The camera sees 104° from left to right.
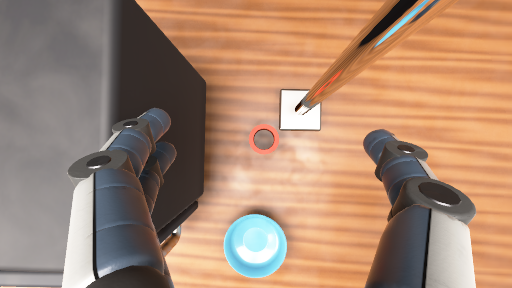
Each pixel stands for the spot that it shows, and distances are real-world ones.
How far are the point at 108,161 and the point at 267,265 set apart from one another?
328 mm

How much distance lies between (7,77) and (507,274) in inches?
26.17

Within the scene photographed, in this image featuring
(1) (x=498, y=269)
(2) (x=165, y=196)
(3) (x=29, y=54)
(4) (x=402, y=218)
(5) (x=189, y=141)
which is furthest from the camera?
(1) (x=498, y=269)

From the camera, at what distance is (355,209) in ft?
1.116

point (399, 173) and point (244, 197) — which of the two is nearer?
point (399, 173)

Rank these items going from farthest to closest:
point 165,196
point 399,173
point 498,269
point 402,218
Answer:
point 498,269 > point 165,196 > point 399,173 > point 402,218

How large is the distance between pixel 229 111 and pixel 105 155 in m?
0.281

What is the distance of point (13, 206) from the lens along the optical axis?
0.131 metres

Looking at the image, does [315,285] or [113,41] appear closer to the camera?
[113,41]

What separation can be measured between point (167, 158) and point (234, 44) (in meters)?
0.290

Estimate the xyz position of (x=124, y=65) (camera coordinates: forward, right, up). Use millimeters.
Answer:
(140, -92, 55)

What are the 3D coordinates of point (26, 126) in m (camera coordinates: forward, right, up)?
(0.131, -0.149, 0.011)

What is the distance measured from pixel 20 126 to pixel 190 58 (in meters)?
0.263

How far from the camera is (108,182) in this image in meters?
0.060

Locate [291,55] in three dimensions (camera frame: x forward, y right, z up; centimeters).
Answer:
(34.6, 6.1, 15.2)

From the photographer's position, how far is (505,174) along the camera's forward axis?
1.093 feet

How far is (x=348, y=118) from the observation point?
342mm

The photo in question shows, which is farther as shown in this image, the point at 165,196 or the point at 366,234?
the point at 366,234

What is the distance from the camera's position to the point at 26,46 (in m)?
0.131

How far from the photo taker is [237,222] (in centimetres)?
32.0

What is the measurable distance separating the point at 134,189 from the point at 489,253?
1.742ft

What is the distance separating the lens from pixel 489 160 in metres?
0.334

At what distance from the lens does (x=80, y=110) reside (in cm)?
13.0
